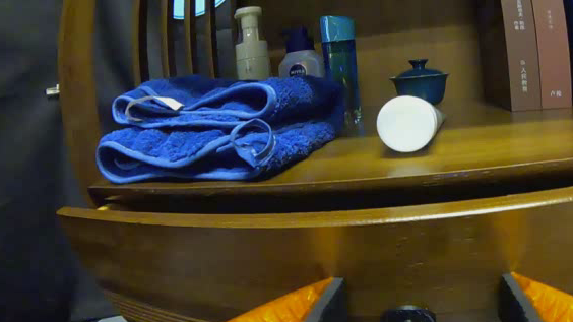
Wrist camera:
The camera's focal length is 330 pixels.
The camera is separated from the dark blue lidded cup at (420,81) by 34.9 centimeters.
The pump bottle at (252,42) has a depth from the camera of 40.7 centimeters.
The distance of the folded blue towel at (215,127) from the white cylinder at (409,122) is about 12.5 centimeters.
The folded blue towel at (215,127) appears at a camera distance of 21.8 centimeters.
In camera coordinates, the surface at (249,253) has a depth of 15.0 centimeters.
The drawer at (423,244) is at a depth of 11.8 centimeters.
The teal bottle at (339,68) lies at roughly 37.1 centimeters from the camera.
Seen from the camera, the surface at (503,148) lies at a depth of 16.6 centimeters.
